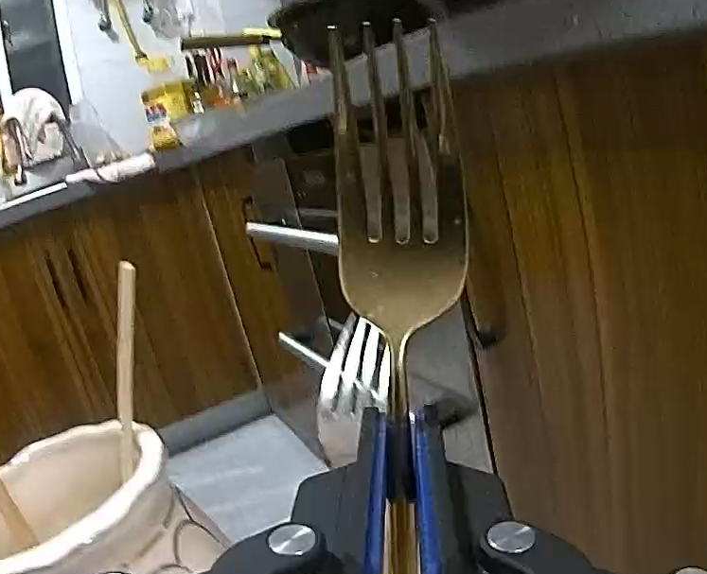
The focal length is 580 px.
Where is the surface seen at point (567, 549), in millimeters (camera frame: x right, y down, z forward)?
(30, 38, 73)

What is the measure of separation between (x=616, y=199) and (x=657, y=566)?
1.053 ft

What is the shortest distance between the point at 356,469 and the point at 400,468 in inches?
0.73

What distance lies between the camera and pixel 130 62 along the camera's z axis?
1791 millimetres

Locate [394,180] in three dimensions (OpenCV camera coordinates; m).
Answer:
(0.010, -0.027, 0.147)

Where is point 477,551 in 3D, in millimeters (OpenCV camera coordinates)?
(17, 38, 77)

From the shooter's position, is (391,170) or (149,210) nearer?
(391,170)

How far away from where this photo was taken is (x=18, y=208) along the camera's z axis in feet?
4.091

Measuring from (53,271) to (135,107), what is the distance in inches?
29.15

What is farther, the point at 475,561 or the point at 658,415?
the point at 658,415

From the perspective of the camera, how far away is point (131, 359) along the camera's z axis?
17.9 cm

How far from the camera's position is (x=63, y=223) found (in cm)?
131.4

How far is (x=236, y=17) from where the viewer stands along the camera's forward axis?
5.655ft

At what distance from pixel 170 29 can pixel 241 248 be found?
95.0 centimetres

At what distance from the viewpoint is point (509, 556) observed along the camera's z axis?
73 mm

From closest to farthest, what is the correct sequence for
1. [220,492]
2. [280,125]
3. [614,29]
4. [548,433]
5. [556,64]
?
[614,29]
[556,64]
[548,433]
[280,125]
[220,492]

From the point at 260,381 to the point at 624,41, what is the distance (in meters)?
1.442

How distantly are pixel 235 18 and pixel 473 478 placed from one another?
1.907 meters

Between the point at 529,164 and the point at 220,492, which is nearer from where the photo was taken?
the point at 529,164

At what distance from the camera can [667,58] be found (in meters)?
0.276

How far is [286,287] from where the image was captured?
1073 millimetres

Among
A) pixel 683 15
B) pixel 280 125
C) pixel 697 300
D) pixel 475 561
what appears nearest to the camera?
pixel 475 561

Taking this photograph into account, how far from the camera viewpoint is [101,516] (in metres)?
0.136
